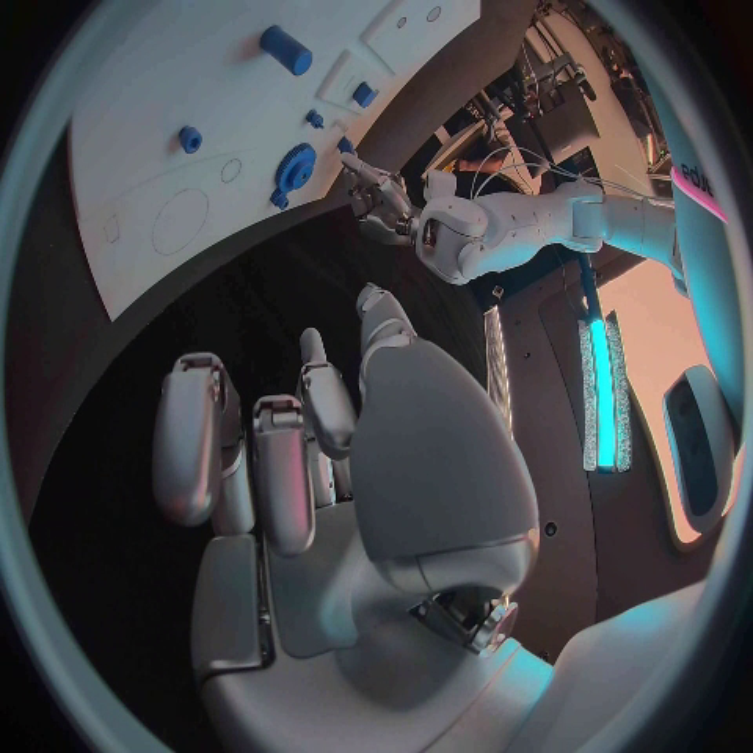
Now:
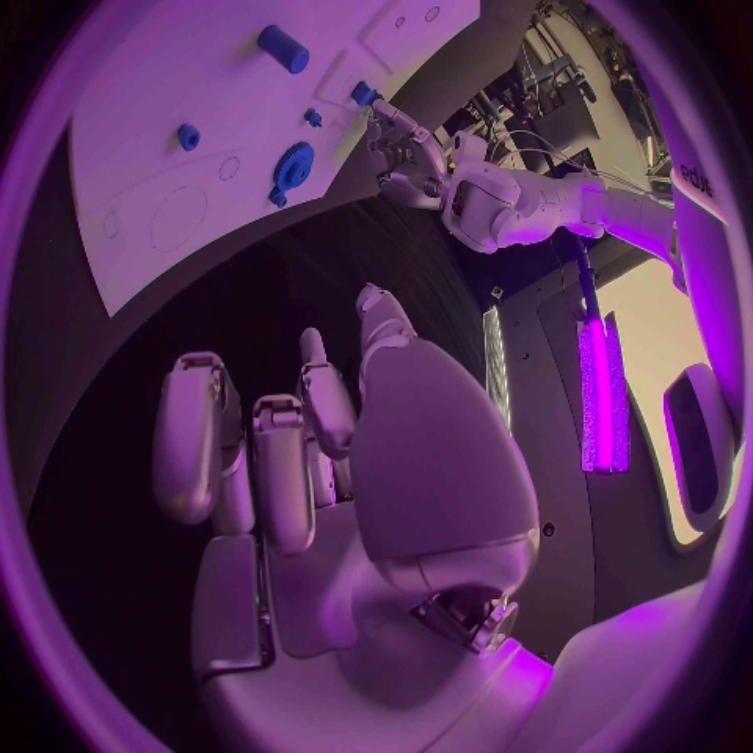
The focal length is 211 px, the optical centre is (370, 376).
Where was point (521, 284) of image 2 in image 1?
[522, 283]
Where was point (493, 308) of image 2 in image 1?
[494, 307]
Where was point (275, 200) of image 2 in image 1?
[277, 201]
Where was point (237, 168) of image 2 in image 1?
[239, 170]
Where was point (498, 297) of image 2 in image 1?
[498, 296]
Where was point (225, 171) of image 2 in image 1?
[226, 174]
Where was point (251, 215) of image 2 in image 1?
[253, 217]
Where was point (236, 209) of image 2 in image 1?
[237, 211]
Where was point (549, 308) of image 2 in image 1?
[550, 307]
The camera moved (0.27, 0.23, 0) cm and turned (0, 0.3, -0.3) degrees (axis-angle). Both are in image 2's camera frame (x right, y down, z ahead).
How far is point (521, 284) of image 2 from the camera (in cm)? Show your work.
Match in image 1: (522, 283)
Lens distortion: too large to triangulate
Depth ≈ 225.5 cm
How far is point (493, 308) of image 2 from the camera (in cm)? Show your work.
Match in image 1: (494, 307)
Lens distortion: too large to triangulate
Depth ≈ 252.7 cm
